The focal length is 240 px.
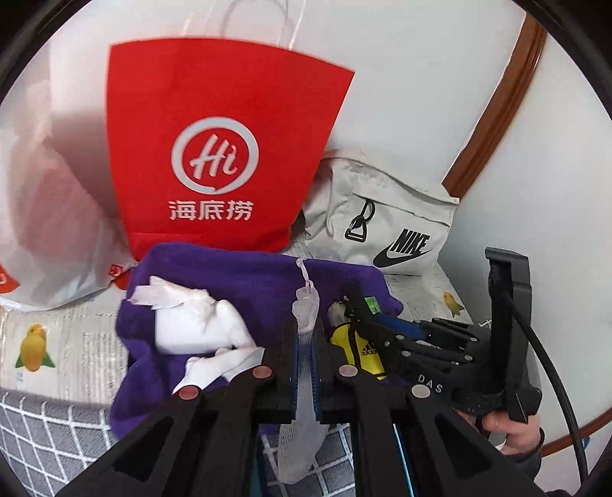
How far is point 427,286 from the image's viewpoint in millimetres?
448

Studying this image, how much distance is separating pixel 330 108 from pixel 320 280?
0.23 meters

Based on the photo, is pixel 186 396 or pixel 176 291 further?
pixel 176 291

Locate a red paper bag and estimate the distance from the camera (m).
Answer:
(217, 152), 0.194 m

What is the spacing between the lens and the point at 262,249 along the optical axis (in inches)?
12.72

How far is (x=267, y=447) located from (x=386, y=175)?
374mm

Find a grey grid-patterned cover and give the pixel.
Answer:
[50,432]

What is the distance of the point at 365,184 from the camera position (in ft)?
1.02

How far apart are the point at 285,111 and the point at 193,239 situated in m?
0.18

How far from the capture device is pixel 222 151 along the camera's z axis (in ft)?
0.64

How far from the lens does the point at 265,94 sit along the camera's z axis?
0.533 feet

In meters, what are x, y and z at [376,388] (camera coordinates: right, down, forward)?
(0.025, 0.042, 0.069)

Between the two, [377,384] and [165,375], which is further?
[165,375]

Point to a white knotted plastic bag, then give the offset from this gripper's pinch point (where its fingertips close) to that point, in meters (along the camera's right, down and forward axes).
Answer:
(199, 321), offset (-0.101, 0.020, 0.082)

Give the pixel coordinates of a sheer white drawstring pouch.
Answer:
(303,382)

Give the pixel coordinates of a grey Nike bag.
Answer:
(389, 226)

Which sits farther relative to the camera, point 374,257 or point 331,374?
point 374,257

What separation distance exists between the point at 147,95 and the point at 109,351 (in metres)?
0.26

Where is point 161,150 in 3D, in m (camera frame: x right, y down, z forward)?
(-0.130, -0.107, 0.170)

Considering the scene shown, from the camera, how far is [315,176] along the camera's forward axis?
33.8cm

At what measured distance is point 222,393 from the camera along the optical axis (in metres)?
0.07

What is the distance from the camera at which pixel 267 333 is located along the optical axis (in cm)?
26.8

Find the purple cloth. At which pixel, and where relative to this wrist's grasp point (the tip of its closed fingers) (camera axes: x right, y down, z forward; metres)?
[237, 271], offset (-0.083, -0.027, 0.165)
